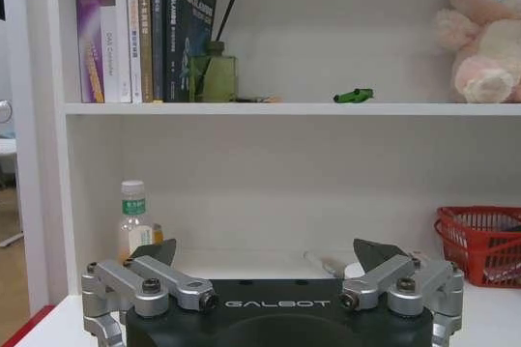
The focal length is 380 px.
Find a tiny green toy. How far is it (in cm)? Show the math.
Location: (359, 95)
Endpoints: (334, 95), (372, 95)
Size in pixels = 372 - 334 = 38 px
Actual size ~ 7.6 cm
Depth = focal length * actual size / size in pixels = 380 * 7.6 / 38 = 76.0 cm
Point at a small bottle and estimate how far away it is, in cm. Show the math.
Location: (135, 223)
Endpoints: (121, 220), (151, 220)
Size in pixels = 151 - 121 = 30 px
Actual size ~ 5.3 cm
Depth = focal length * actual size / size in pixels = 380 * 5.3 / 30 = 67.1 cm
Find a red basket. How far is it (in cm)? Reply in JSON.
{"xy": [497, 257], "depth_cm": 70.3}
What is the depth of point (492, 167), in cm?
85.3
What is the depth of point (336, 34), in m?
0.831
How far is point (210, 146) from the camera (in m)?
0.884
